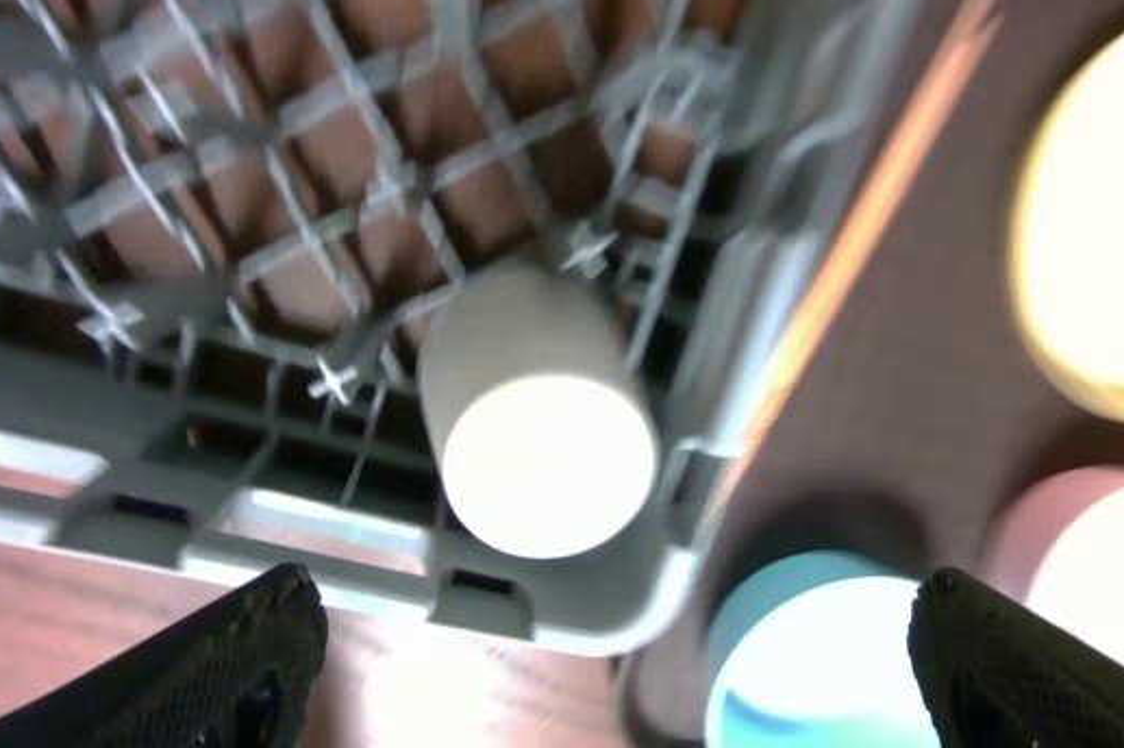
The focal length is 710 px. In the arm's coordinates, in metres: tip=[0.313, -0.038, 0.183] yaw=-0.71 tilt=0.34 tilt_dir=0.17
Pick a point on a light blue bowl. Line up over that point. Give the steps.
Light blue bowl: at (814, 686)
Spot straight below the gripper: (530, 422)
Error right in the picture: about 0.145 m
Error up in the picture: about -0.171 m
Picture right, in the arm's axes = (cos(yaw), sin(yaw)) = (cos(-0.71), sin(-0.71)) = (0.758, -0.652)
Picture up, in the arm's axes = (-sin(yaw), cos(yaw)) = (0.652, 0.758)
Move = error right * picture right + error up * picture up = 0.145 * (0.758, -0.652) + (-0.171) * (0.652, 0.758) = (-0.002, -0.224) m
New position = tip + move = (0.313, -0.038) + (-0.002, -0.224) = (0.311, -0.262) m
Length of the move = sqrt((-0.002)^2 + (-0.224)^2) = 0.224 m
Lined up to begin with (within 0.02 m)? 0.224 >= 0.02, so no
